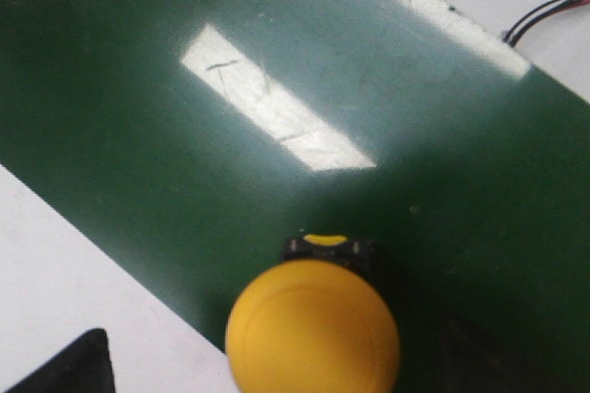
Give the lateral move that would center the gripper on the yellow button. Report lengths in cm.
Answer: 0.7 cm right
